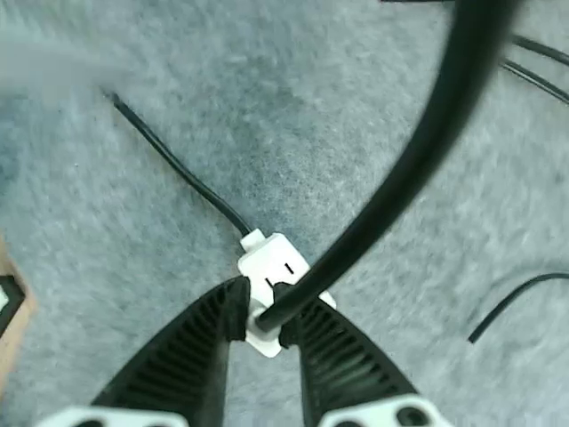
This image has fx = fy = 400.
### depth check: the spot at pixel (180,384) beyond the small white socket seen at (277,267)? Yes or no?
No.

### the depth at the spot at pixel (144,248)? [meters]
Approximately 0.203 m.

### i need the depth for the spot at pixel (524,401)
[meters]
Approximately 0.223 m.

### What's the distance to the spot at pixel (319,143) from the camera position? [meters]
Approximately 0.219 m.

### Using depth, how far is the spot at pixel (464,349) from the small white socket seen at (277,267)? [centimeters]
Approximately 11.5 cm.

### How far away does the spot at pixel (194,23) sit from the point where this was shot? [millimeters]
Approximately 214 mm.

